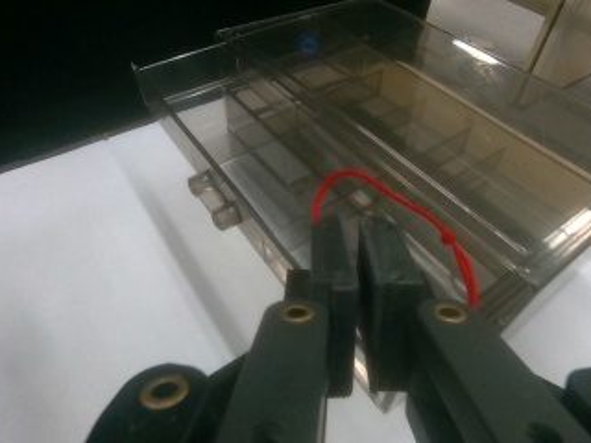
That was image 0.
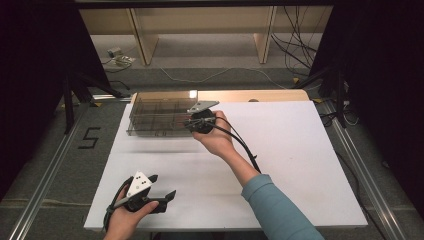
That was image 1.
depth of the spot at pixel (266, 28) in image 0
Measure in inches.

10.9 in.

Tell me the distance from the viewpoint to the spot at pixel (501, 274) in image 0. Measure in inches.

I'd say 5.7 in.

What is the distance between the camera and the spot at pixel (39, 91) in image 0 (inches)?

The spot at pixel (39, 91) in image 0 sits about 17.5 in away.

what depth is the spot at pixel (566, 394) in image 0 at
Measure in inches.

That's 2.2 in.

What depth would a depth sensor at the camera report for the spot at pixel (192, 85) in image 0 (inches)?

I'd say 10.9 in.

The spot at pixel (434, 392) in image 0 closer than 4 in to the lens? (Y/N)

Y

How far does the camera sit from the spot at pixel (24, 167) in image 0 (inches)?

The spot at pixel (24, 167) in image 0 sits about 13.2 in away.

